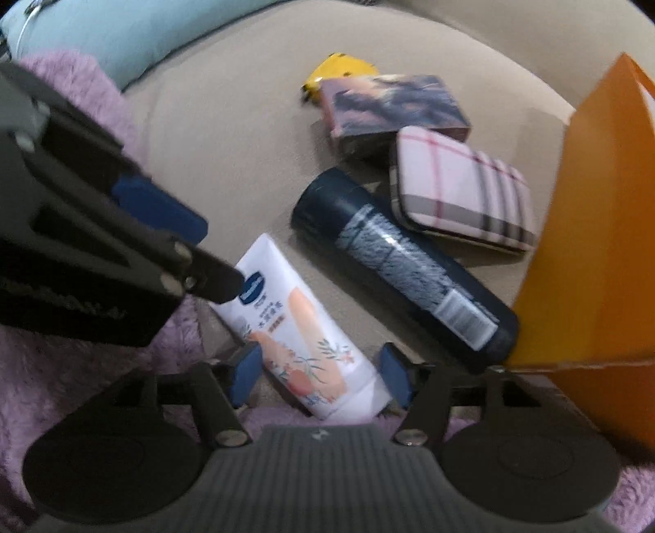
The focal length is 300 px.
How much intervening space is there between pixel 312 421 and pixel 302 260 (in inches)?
3.25

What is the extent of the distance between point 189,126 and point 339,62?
0.407ft

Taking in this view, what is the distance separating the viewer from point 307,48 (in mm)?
233

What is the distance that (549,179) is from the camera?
18.7cm

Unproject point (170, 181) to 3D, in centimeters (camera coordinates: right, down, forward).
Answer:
(-10.6, -6.5, 18.0)

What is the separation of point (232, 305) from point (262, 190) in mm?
73

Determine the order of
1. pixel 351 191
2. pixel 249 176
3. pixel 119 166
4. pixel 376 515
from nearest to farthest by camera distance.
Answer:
pixel 376 515, pixel 119 166, pixel 351 191, pixel 249 176

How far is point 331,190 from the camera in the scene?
5.69 inches

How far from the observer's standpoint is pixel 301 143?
0.19 m

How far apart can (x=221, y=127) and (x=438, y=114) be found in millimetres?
149

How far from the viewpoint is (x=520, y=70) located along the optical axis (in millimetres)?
253

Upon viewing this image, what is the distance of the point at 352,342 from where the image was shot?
15.1 cm

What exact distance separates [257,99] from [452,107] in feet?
0.47

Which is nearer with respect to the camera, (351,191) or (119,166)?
(119,166)

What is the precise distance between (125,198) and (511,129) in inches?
10.75

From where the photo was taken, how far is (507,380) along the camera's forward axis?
74mm

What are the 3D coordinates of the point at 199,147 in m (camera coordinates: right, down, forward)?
(-0.090, -0.092, 0.189)

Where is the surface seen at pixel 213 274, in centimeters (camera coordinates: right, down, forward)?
(-4.1, -0.2, 10.5)

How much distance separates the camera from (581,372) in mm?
83

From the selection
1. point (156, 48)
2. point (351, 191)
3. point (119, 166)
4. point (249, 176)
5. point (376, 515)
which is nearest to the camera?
point (376, 515)

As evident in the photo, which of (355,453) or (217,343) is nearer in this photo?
(355,453)

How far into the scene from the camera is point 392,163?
14.3 cm

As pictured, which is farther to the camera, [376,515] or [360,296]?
[360,296]
